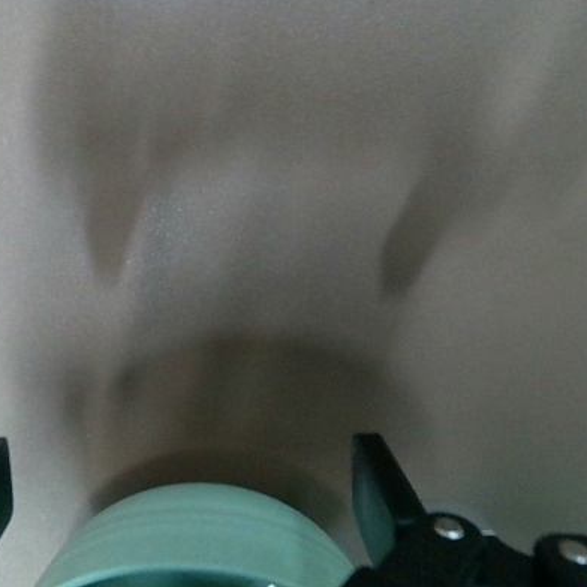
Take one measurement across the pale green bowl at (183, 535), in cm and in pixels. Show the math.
Physical span: about 8.9 cm
Opposite edges: (74, 536), (327, 536)
Apparent span = 327 - 74 = 253 px
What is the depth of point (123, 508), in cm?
20.6
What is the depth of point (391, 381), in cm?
19.9
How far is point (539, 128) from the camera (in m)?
0.159
